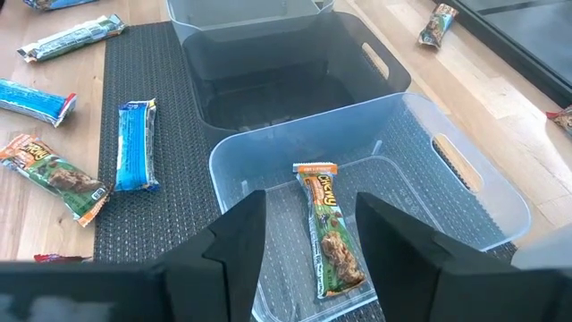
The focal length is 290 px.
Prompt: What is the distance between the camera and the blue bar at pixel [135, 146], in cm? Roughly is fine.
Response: 29 cm

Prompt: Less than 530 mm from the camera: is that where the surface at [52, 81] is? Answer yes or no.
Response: Yes

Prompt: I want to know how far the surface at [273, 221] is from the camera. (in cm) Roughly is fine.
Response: 26 cm

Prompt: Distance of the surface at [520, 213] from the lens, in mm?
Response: 210 mm

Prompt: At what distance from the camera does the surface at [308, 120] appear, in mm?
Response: 238 mm

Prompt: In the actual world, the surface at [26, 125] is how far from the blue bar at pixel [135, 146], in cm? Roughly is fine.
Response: 15 cm

